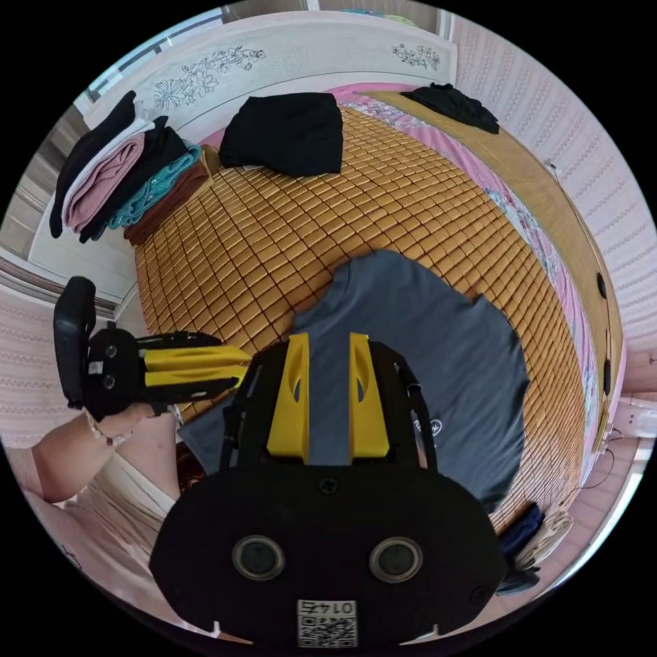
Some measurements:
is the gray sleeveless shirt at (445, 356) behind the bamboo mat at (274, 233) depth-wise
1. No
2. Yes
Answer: 1
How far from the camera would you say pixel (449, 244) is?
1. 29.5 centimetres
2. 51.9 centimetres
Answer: 1
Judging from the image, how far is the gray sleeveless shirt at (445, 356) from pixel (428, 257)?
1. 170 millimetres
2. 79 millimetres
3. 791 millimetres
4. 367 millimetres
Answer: 1
